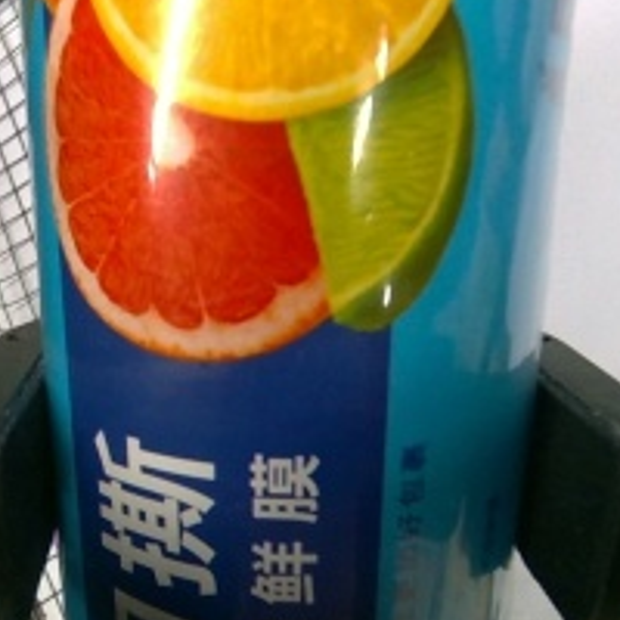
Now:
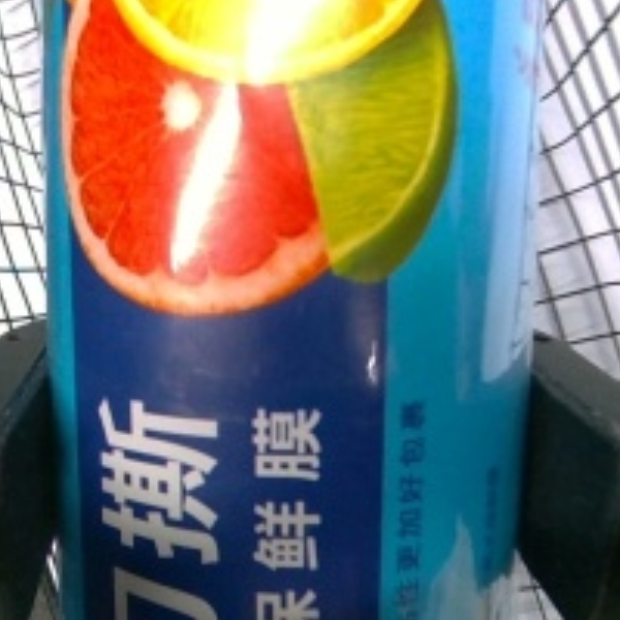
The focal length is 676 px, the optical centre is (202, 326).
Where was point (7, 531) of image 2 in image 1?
on the gripper
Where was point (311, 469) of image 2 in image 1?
moved
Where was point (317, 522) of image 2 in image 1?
moved
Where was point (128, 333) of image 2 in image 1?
moved
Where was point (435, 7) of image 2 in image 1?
moved
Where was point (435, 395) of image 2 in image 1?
moved
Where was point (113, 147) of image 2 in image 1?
moved
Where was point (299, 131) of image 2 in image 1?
moved
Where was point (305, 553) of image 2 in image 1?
moved
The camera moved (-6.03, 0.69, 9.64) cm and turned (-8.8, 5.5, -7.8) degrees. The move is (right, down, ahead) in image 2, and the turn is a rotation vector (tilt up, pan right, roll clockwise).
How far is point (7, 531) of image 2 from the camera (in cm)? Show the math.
In image 1: it moves with the camera, so can't triangulate
Estimated depth ≈ 7.2 cm
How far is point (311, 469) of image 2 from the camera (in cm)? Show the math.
In image 1: it moved, so can't triangulate
Estimated depth ≈ 6.3 cm
